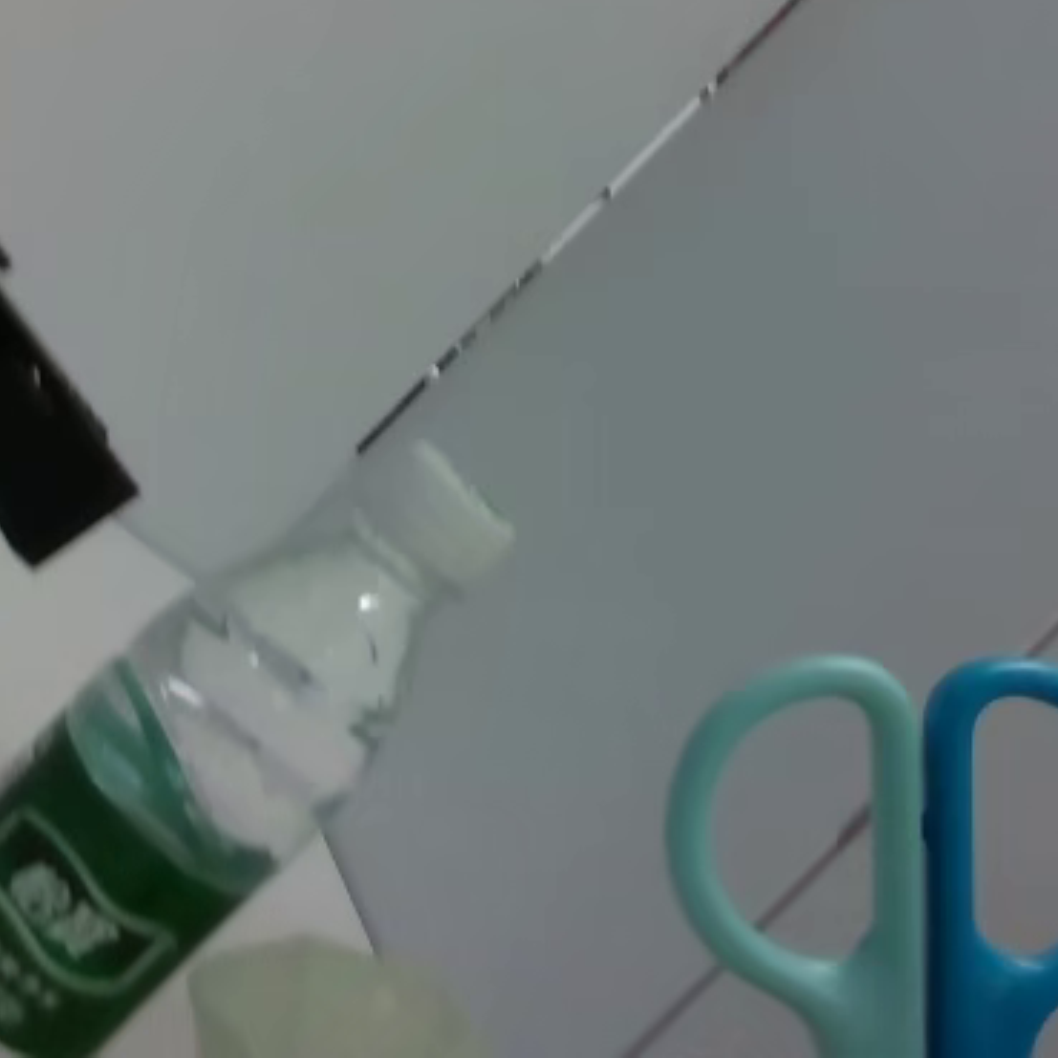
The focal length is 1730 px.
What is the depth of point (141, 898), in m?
0.353
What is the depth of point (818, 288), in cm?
73.5
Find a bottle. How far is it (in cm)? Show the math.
Position in the image: (213, 744)
Endpoints: (80, 693), (264, 878)
Size in pixels = sqrt((264 - 80)**2 + (878 - 693)**2) = 261 px
Physical size ~ 5.5 cm
Depth = focal length * physical size / size in pixels = 1730 * 5.5 / 261 = 36.5 cm
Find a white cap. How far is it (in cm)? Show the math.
Position in the image: (422, 506)
Endpoints: (379, 459), (484, 569)
Size in pixels = sqrt((484 - 379)**2 + (569 - 459)**2) = 152 px
Physical size ~ 3.4 cm
Depth = focal length * physical size / size in pixels = 1730 * 3.4 / 152 = 38.7 cm
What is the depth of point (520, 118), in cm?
86.2
